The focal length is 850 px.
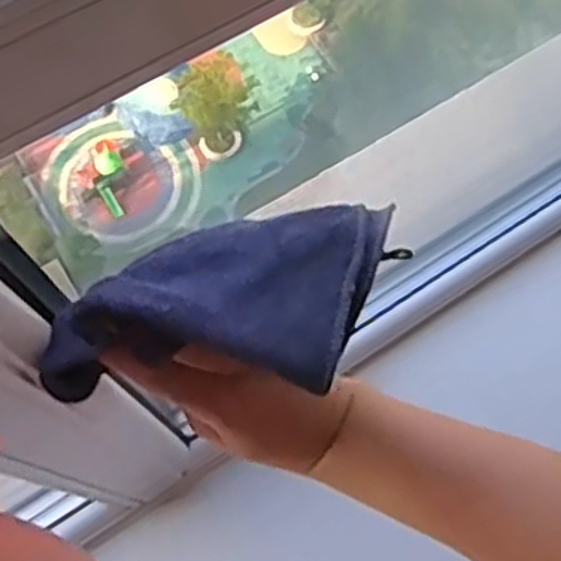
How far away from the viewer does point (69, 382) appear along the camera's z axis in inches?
13.47

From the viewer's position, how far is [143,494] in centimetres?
61.2

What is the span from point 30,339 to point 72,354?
0.054 feet

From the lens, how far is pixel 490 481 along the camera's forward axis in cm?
40.7

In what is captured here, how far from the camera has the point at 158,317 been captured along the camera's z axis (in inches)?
13.22

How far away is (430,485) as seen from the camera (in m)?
0.417

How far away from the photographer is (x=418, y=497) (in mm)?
419

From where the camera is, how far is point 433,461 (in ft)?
1.371

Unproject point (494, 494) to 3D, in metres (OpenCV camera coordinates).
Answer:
(0.101, 0.100, 0.405)

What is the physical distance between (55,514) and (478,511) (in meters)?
0.292

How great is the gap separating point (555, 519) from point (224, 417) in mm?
158

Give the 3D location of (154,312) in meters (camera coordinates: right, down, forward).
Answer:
(-0.048, 0.012, 0.336)

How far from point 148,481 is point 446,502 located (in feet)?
0.866

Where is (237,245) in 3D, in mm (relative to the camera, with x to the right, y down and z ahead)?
(-17, -15, 355)

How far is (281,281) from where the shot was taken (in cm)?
35.2

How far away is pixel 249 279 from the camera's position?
0.350 m
